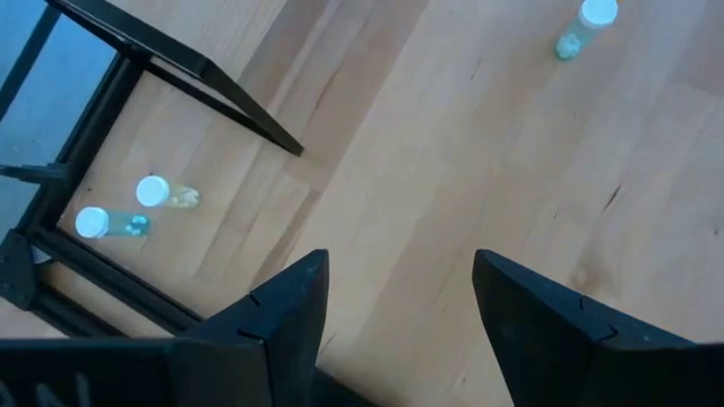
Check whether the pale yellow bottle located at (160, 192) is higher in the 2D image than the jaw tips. yes
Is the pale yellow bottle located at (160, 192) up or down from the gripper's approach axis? down
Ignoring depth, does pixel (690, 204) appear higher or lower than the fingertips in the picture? higher
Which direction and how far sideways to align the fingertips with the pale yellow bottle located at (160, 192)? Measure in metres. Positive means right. -0.185
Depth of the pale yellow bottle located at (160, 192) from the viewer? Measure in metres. 0.310
